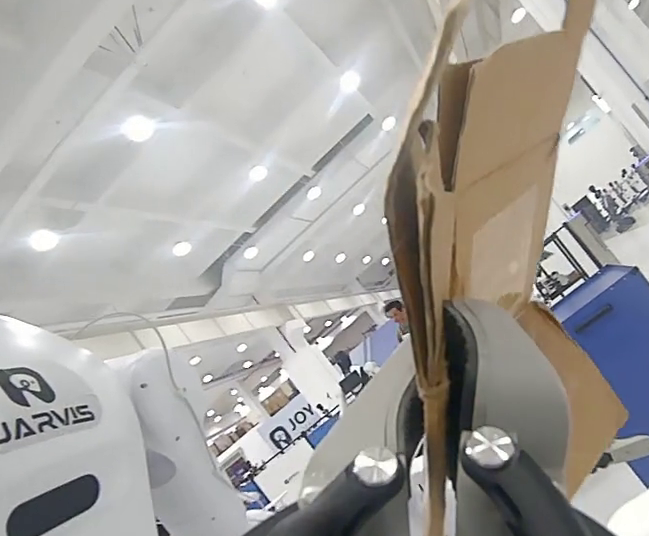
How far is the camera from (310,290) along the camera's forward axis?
7.472 m

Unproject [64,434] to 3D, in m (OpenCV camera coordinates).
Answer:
(-0.169, 0.109, 0.334)

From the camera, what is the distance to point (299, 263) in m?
7.423

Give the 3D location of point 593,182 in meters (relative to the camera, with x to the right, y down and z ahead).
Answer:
(3.717, -1.220, 6.162)

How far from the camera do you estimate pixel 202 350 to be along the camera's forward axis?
7009 mm

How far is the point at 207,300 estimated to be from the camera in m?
7.508

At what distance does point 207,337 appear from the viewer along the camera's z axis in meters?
7.057

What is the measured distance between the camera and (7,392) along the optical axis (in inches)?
12.42

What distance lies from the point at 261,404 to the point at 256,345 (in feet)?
2.949

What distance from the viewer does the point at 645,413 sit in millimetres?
1379

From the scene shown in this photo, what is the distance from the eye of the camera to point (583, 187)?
20.449 ft
